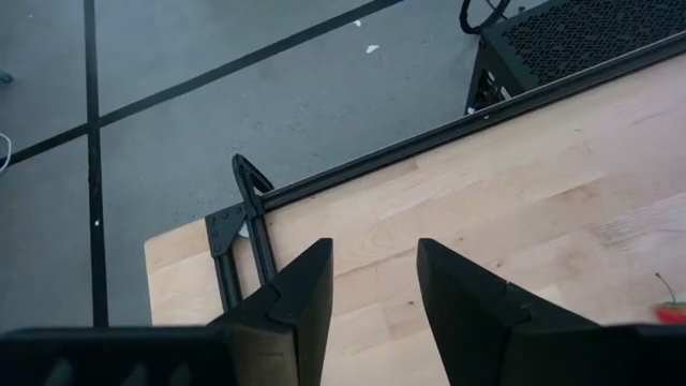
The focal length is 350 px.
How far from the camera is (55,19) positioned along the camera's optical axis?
7.295 feet

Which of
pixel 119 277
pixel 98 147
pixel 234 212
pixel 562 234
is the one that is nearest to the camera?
pixel 562 234

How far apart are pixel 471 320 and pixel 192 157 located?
5.754 ft

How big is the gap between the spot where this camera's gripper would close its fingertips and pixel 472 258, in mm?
343

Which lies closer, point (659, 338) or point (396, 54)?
point (659, 338)

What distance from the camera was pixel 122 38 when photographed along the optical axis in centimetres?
202.8

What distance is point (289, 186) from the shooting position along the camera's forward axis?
48.2 centimetres

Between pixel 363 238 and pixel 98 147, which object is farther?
pixel 98 147

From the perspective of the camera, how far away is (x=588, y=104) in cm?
44.6

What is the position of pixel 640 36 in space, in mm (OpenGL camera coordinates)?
(648, 349, -755)

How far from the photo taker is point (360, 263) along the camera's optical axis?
1.450 ft

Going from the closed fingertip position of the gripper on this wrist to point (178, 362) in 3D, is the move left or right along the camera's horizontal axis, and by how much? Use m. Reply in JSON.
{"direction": "left", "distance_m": 0.027}

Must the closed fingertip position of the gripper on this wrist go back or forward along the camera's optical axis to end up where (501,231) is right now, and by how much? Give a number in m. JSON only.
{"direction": "forward", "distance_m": 0.310}

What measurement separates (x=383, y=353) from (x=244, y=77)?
64.12 inches

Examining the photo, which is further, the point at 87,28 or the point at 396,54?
the point at 87,28

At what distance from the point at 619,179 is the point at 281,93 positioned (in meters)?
1.46

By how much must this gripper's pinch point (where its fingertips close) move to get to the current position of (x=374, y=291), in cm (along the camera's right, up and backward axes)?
(2.5, -9.8, -31.8)

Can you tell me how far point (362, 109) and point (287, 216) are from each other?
1.13m

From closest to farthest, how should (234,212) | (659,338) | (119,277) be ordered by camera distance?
(659,338) → (234,212) → (119,277)

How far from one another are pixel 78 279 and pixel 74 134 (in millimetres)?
811

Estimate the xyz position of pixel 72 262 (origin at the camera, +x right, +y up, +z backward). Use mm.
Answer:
(-1275, -309, -1599)

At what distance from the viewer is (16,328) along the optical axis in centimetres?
154.7

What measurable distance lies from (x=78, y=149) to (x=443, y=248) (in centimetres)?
225.6

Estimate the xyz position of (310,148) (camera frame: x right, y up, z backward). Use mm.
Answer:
(-155, 207, -1516)

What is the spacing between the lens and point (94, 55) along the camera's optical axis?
2031 mm

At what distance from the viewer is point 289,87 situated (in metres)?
1.65

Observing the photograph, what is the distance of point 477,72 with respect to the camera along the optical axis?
3.189 ft
